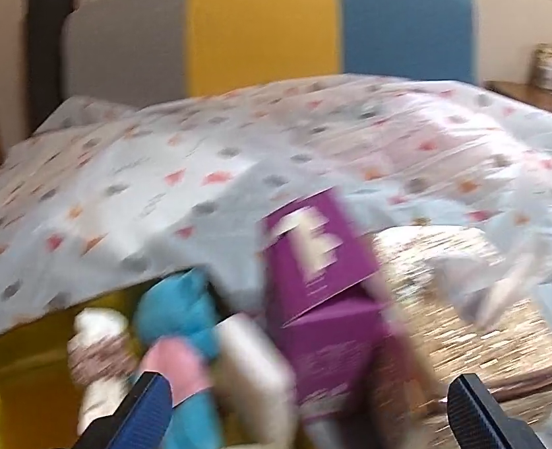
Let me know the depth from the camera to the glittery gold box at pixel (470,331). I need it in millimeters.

216

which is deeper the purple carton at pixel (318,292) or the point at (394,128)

point at (394,128)

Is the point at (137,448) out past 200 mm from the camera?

No

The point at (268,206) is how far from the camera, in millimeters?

544

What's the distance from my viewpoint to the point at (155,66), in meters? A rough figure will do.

0.96

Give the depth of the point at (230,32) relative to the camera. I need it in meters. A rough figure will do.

0.93

